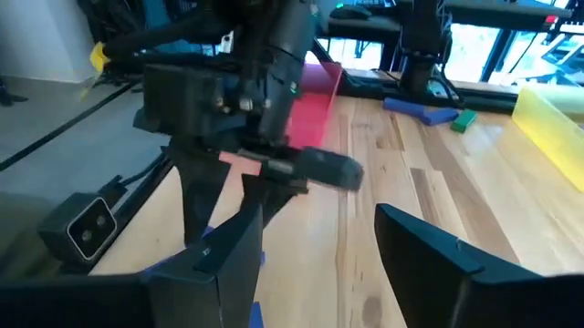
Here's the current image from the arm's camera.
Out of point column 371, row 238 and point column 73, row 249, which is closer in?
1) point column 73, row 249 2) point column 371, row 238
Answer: 1
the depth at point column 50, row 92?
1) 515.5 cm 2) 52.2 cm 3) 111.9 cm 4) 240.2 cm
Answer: 4
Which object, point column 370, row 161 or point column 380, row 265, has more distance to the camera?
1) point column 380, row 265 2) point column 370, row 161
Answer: 2
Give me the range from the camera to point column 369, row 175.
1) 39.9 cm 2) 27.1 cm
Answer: 1
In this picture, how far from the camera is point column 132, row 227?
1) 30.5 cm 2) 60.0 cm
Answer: 1
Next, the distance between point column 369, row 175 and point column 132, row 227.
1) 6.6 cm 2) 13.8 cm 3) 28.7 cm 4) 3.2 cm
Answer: 3
